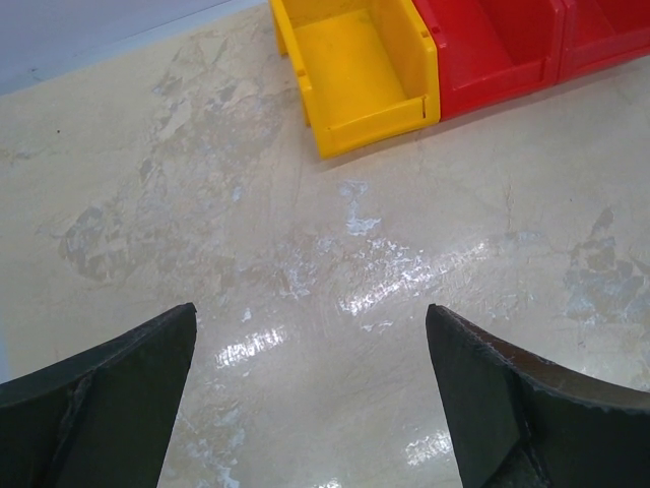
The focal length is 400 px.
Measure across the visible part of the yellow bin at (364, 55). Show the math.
Actual span ≈ 12.0 cm
Edge pixels: (297, 79), (430, 36)
Span in pixels = √((430 - 297)² + (79 - 36)²) = 140 px
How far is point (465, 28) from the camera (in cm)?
43.0
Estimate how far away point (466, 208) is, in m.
0.383
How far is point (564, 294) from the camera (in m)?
0.362
